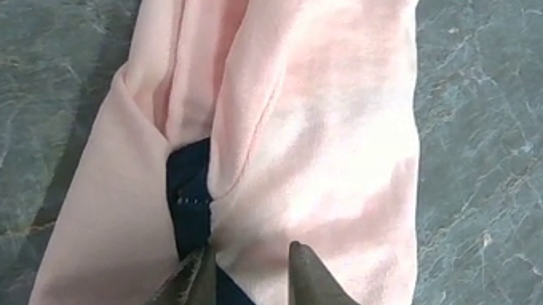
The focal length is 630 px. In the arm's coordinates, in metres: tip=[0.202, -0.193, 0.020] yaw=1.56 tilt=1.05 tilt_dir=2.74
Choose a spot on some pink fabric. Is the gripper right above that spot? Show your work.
Pink fabric: at (273, 45)
Going straight down, the gripper lands at: (241, 261)
Gap right in the image ~ 0.000 m
Gap up in the image ~ 0.050 m
Image right, in the arm's axes = (cos(yaw), sin(yaw)) = (cos(1.56), sin(1.56)) = (0.011, 1.000)
Image up, in the arm's axes = (-sin(yaw), cos(yaw)) = (-1.000, 0.011)
Move = gap right * image right + gap up * image up = 0.000 * (0.011, 1.000) + 0.050 * (-1.000, 0.011) = (-0.050, 0.001) m
Target = tip + move = (0.202, -0.193) + (-0.050, 0.001) = (0.152, -0.192) m
Length of the move = sqrt((-0.050)**2 + 0.001**2) = 0.050 m
Lined up (within 0.02 m)? 0.050 >= 0.02, so no
